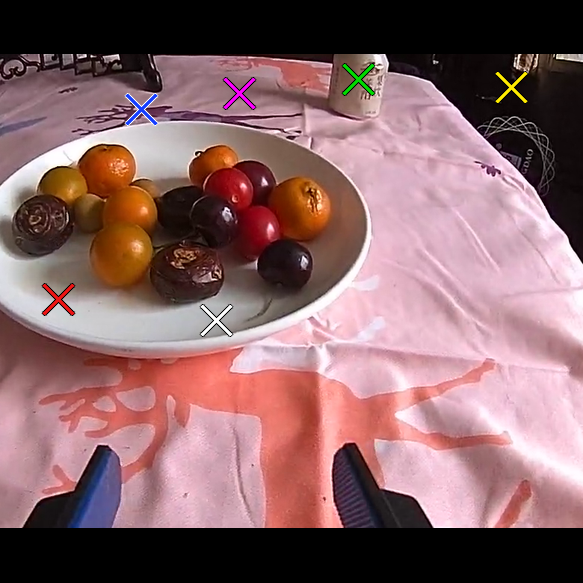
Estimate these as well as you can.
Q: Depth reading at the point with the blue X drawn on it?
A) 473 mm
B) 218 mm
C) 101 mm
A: A)
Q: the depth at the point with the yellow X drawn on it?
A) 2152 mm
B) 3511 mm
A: A)
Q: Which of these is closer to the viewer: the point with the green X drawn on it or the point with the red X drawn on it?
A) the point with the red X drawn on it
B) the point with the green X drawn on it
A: A)
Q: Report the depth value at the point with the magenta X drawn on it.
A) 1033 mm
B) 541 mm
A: B)
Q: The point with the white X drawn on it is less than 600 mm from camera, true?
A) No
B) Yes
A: B)
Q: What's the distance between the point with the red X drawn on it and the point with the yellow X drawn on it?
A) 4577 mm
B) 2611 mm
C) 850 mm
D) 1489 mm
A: B)
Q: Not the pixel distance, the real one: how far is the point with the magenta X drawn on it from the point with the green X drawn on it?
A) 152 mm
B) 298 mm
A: A)
